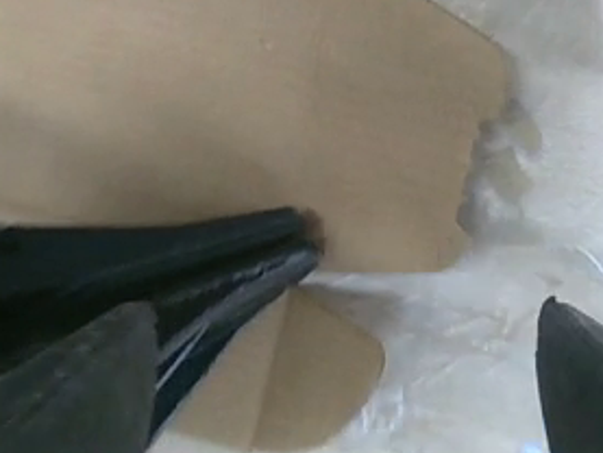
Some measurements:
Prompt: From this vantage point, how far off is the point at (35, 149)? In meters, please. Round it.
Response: approx. 0.25m

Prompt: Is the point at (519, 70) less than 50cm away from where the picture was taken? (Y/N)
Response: Y

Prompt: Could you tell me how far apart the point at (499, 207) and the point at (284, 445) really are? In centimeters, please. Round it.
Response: approx. 10cm

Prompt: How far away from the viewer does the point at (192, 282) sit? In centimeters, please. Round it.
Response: approx. 20cm

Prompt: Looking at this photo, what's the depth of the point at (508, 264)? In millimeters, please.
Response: approx. 220mm

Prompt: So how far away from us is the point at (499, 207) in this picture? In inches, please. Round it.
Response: approx. 9in

